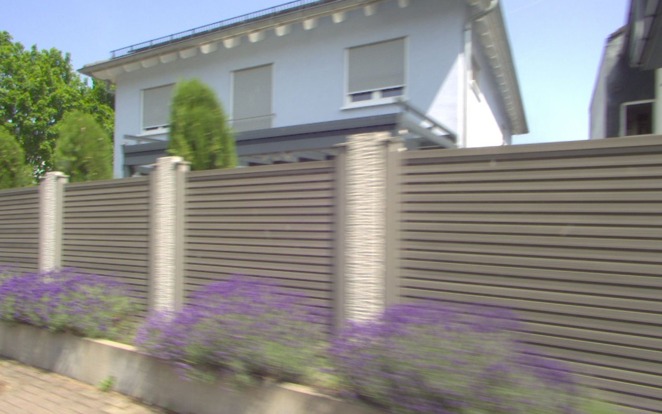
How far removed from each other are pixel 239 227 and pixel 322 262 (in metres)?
0.95

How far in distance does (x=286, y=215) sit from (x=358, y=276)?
2.84 ft

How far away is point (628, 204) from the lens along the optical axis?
2485 mm

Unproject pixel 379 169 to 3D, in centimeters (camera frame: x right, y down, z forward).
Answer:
(37, -27, 326)

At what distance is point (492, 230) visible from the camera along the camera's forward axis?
9.31 feet

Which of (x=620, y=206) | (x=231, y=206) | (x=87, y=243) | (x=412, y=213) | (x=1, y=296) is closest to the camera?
(x=620, y=206)

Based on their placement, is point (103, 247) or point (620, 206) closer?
point (620, 206)

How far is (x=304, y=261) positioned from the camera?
11.8ft

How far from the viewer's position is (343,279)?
11.0 feet

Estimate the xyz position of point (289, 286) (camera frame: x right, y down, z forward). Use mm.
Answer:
(-355, 649, 3643)

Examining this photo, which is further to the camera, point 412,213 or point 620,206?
point 412,213

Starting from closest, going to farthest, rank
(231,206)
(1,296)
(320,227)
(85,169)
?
(320,227), (231,206), (1,296), (85,169)

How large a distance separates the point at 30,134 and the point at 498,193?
25448mm

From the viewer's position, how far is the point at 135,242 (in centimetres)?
479

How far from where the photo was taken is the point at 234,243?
4.02 meters

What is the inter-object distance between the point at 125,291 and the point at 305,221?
2365mm

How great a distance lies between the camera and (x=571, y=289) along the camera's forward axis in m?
2.58

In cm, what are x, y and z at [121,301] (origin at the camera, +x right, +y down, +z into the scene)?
(-221, 96, 451)

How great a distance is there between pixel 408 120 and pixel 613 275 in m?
3.20

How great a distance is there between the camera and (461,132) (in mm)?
8313

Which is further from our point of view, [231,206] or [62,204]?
[62,204]

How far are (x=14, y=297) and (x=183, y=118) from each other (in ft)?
8.28

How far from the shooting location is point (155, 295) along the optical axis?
4.52 meters
